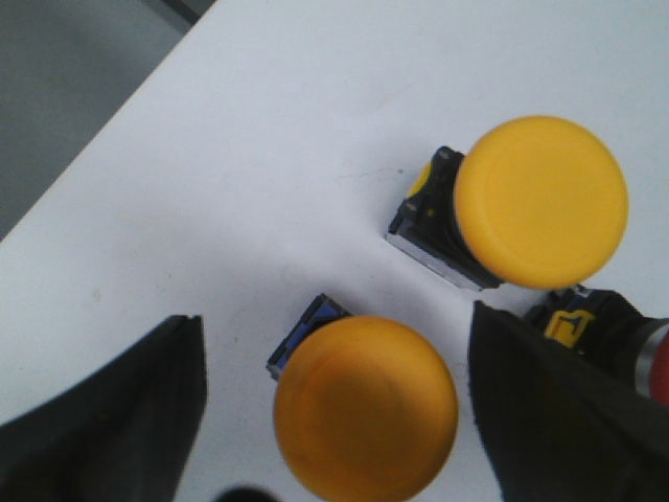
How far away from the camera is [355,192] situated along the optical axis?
188 millimetres

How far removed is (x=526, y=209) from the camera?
0.370 feet

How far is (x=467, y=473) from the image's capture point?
0.595 ft

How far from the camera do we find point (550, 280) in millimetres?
113

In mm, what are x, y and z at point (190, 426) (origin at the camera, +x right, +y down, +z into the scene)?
(-30, 41, 107)

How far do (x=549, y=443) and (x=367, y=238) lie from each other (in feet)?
0.352

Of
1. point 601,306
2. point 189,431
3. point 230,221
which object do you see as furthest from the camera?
point 230,221

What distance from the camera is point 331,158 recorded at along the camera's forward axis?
0.189m

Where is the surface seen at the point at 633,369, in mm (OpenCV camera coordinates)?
(73, 35, 126)

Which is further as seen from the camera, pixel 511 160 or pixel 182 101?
pixel 182 101

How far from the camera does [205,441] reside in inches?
6.83

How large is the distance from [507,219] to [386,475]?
59mm

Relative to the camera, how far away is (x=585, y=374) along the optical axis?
0.087 metres

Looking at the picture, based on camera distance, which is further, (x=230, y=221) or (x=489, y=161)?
(x=230, y=221)

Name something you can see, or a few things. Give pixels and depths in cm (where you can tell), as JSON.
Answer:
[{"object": "red button", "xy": [658, 361]}, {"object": "yellow button", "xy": [366, 409], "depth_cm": 10.6}]

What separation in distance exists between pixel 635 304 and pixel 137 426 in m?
0.182

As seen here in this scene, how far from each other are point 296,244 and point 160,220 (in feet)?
0.158

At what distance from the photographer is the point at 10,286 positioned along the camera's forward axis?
173mm
